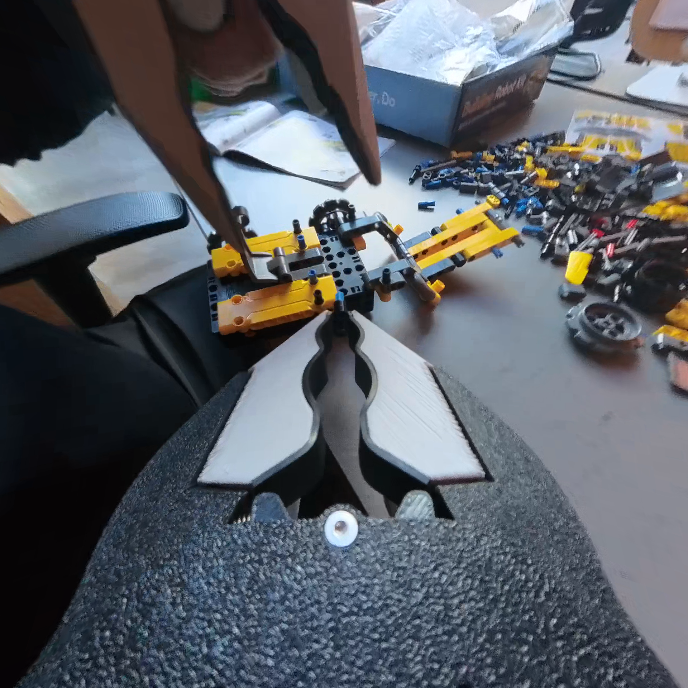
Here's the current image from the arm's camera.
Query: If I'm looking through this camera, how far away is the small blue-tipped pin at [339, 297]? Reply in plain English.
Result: As far as I can tell, the small blue-tipped pin at [339, 297] is 15.1 cm from the camera.
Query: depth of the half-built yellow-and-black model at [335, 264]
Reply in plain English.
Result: The half-built yellow-and-black model at [335, 264] is at a depth of 19.4 cm.
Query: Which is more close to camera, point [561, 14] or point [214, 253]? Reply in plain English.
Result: Comparing point [561, 14] and point [214, 253], the smaller distance from the camera belongs to point [214, 253].
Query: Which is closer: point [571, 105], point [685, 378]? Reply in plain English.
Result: Between point [571, 105] and point [685, 378], the one more in the foreground is point [685, 378].
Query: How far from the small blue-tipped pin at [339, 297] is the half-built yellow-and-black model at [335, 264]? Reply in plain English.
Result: The half-built yellow-and-black model at [335, 264] and the small blue-tipped pin at [339, 297] are 5.2 cm apart.
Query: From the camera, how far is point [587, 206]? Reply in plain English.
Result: The distance from the camera to point [587, 206] comes out to 25.4 cm.
